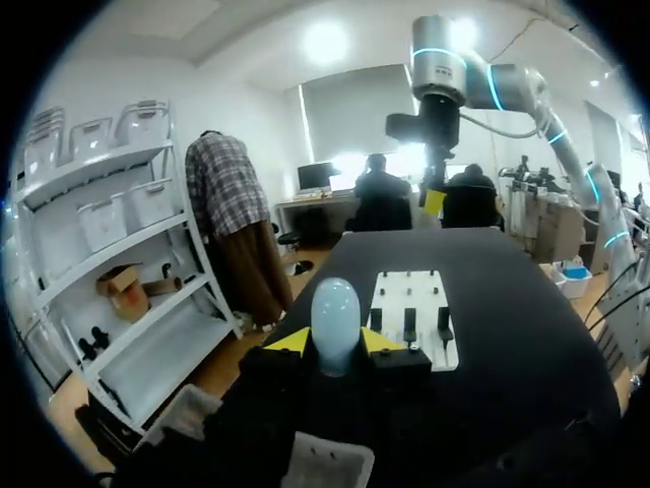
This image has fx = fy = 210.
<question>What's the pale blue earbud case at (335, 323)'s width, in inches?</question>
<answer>About 1.0 inches.</answer>
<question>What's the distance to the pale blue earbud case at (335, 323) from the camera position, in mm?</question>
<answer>About 101 millimetres.</answer>
